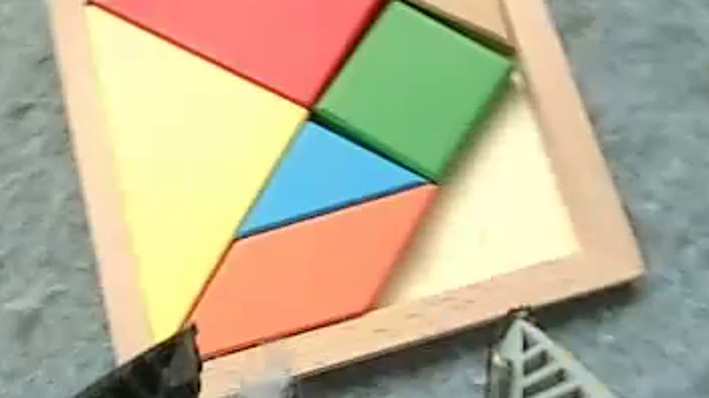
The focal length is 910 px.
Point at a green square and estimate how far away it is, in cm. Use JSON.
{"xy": [417, 85], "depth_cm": 22.0}
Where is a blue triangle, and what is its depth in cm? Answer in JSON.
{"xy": [326, 172], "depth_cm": 21.7}
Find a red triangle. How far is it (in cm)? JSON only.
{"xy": [277, 11], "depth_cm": 23.1}
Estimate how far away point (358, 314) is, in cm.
20.7
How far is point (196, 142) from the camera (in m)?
0.22
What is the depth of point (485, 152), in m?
0.22
